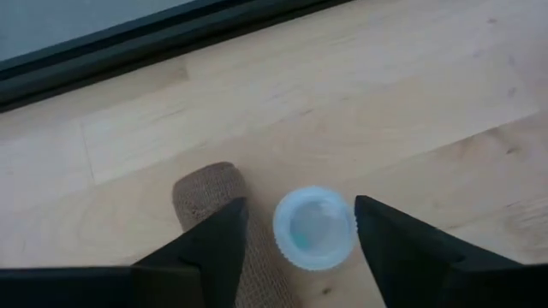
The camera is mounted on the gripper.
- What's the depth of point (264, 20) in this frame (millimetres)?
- Approx. 184 millimetres.
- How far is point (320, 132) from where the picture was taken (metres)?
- Approx. 0.170 metres.
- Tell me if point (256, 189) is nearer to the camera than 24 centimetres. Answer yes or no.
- Yes.
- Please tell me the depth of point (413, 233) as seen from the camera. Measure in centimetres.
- Approx. 7.1 centimetres.
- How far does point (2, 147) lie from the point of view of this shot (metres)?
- Approx. 0.173 metres.
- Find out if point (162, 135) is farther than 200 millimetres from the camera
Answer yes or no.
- No.
